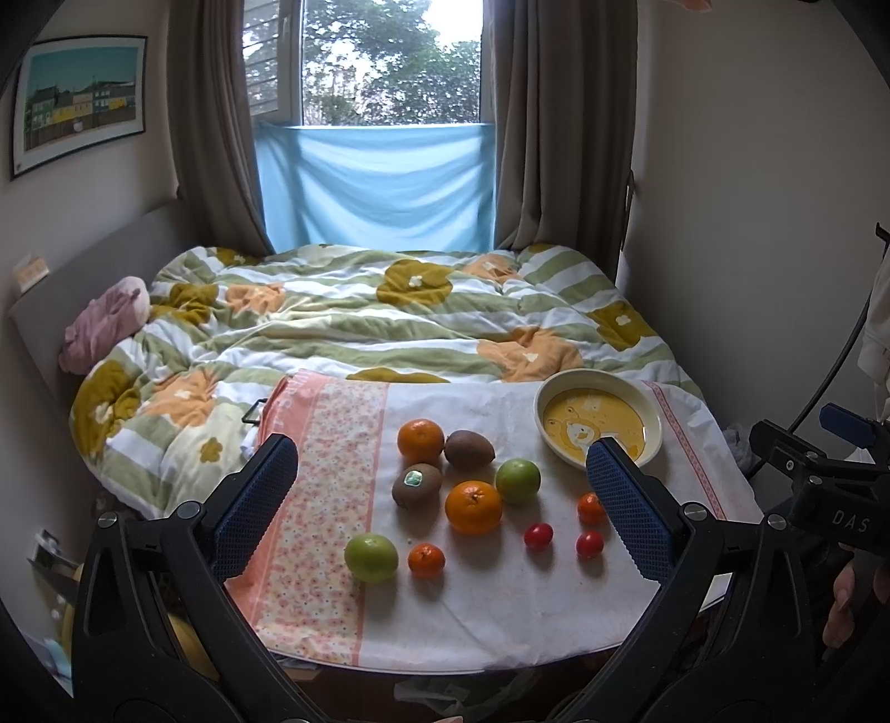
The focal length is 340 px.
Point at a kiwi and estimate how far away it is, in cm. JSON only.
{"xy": [469, 448], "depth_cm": 38.4}
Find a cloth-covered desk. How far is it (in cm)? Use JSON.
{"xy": [501, 612], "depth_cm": 25.0}
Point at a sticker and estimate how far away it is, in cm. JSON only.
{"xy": [414, 478], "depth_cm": 34.9}
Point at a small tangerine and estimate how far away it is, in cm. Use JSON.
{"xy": [427, 559], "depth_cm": 27.7}
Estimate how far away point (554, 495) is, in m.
0.36
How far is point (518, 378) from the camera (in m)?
0.81
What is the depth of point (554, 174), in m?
1.17
